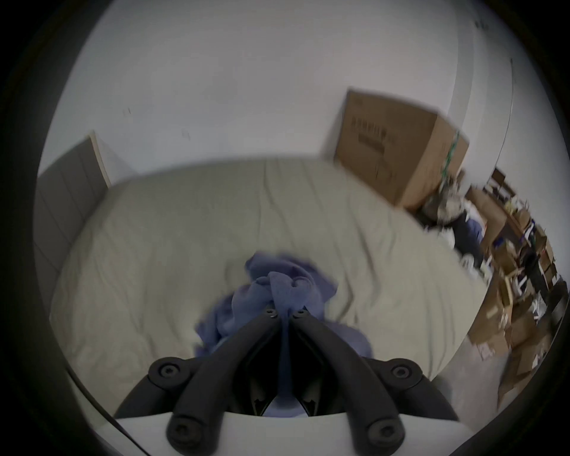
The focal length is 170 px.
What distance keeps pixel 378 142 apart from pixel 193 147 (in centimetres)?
96.4

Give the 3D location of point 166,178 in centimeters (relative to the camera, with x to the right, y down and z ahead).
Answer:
(-56.8, -23.9, 65.3)

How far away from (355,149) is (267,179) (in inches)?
22.59

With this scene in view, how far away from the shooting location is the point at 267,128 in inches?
32.29

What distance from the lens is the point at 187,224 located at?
45.4 centimetres

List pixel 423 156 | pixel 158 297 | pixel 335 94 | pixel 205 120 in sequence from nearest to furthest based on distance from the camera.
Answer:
pixel 158 297 → pixel 423 156 → pixel 205 120 → pixel 335 94

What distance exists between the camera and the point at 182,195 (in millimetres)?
563

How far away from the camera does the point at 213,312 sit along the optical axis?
28.3cm

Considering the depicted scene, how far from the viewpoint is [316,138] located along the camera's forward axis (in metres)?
0.945

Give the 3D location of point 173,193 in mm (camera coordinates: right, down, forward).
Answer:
(-447, -142, 570)

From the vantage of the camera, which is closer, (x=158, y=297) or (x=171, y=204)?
(x=158, y=297)

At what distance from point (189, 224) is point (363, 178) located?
2.811ft

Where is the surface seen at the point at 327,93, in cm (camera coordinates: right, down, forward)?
(24.1, -77.8, 74.3)

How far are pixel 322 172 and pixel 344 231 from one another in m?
0.420

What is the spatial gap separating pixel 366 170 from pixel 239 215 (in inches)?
27.99

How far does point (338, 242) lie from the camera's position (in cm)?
46.1

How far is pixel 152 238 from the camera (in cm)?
39.9

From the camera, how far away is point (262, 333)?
0.072 meters

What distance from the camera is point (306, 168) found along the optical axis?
2.685 feet

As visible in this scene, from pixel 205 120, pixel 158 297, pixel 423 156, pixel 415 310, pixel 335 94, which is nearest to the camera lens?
pixel 158 297

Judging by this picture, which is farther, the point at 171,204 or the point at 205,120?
the point at 205,120

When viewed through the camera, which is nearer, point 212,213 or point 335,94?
point 212,213

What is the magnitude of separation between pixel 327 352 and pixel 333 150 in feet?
3.881
